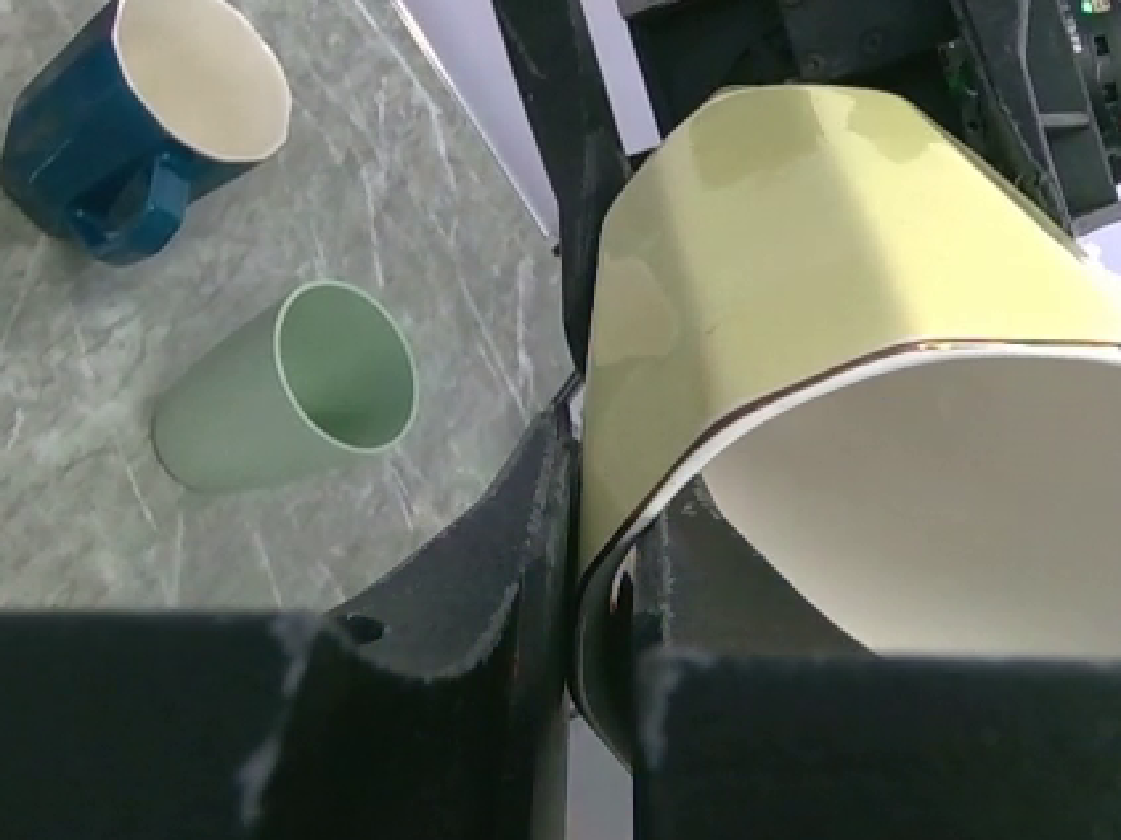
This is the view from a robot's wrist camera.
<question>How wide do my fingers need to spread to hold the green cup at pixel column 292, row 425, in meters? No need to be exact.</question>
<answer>approx. 0.07 meters</answer>
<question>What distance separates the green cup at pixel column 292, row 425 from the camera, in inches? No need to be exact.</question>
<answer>approx. 16 inches</answer>
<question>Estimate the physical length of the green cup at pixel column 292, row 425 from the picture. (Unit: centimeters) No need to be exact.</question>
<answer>approx. 12 centimeters</answer>
